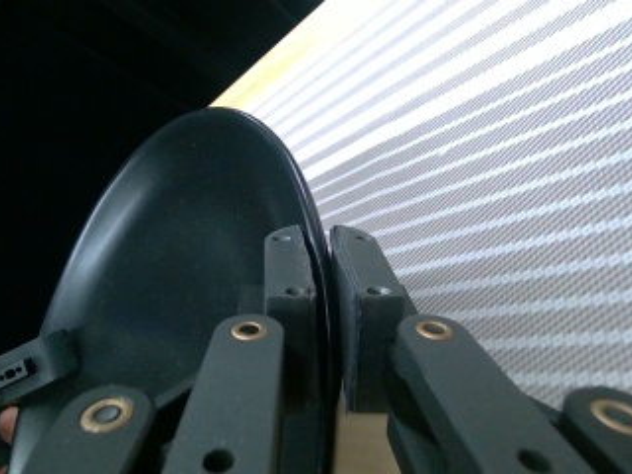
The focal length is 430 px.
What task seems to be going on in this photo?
Gripping and moving a black plate

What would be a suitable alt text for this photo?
A robot gripper pinches the rim of a shiny black plate beside a pale striped woven surface.

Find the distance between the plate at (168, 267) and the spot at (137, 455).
about 15.7 cm

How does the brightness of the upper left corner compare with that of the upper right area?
The upper left corner is almost black, while the upper right area is very bright.

